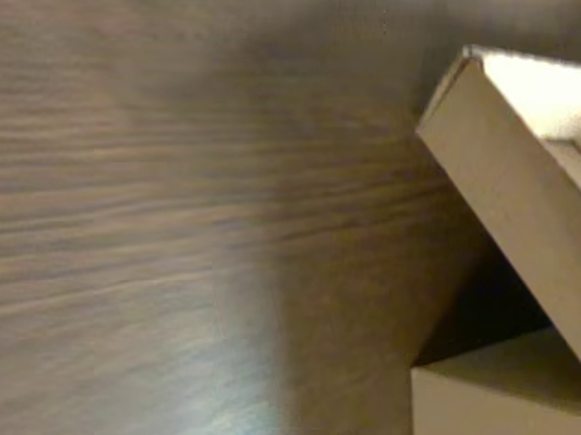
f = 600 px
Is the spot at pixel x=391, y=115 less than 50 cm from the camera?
Yes.
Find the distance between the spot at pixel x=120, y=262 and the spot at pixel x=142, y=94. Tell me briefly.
It's about 5.5 cm.
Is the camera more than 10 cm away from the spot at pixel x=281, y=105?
Yes.
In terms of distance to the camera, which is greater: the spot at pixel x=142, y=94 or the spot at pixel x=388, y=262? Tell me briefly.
That would be the spot at pixel x=388, y=262.
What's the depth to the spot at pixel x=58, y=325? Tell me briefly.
Somewhere near 18.6 cm.
